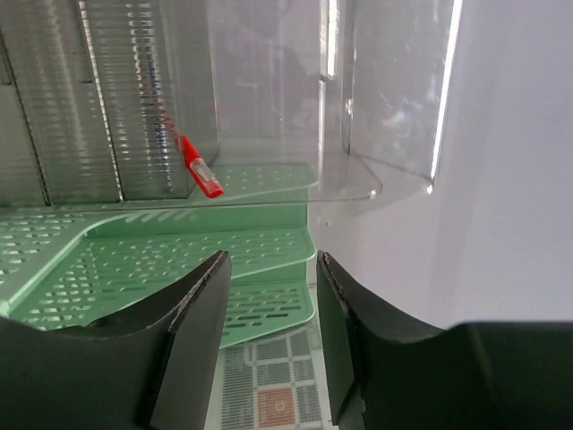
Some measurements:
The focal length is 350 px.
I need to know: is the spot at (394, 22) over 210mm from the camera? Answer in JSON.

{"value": true}

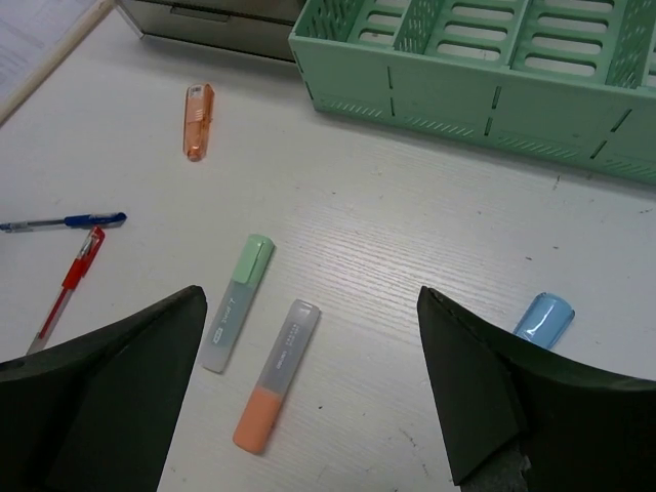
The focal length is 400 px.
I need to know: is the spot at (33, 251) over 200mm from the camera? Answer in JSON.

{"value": true}

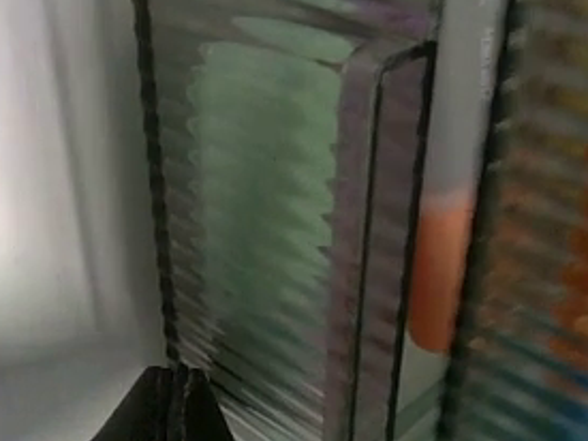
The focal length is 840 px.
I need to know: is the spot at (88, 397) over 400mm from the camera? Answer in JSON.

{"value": false}

